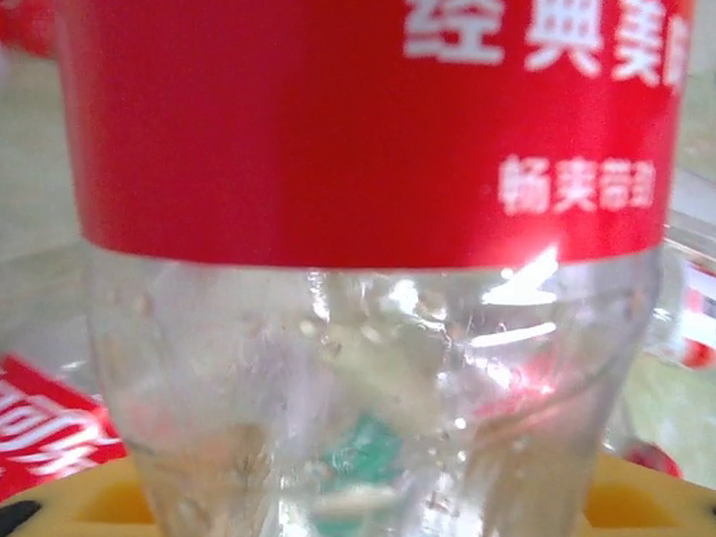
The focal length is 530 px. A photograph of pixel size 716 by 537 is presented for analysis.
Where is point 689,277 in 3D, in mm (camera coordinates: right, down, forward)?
(197, 5, 306)

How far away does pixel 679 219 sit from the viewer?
0.344 meters

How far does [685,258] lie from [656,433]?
0.121 m

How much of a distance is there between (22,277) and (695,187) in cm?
39.5

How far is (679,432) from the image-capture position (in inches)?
14.08

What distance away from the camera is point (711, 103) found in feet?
1.542

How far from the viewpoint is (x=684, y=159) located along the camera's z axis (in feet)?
1.424

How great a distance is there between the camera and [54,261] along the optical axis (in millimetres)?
238

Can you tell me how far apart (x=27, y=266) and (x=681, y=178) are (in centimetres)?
38.2

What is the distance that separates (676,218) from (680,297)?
0.070 metres

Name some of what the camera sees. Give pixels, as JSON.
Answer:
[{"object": "cola bottle", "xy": [365, 95]}]

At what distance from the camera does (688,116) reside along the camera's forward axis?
1.481 feet

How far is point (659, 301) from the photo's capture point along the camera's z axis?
30.5 cm

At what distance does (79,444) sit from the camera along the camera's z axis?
0.178 meters

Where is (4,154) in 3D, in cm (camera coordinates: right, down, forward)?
(-16.3, -5.3, 24.0)
